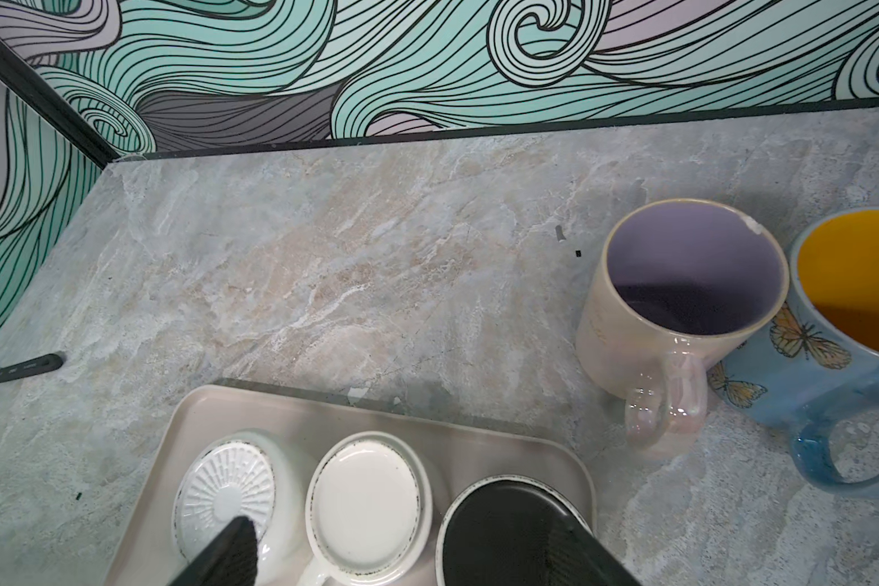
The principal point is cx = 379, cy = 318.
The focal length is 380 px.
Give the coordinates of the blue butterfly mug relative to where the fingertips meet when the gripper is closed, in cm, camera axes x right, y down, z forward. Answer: (21.2, -3.4, 8.9)
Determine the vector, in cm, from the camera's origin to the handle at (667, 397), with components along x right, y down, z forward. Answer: (14.1, 3.8, 20.1)
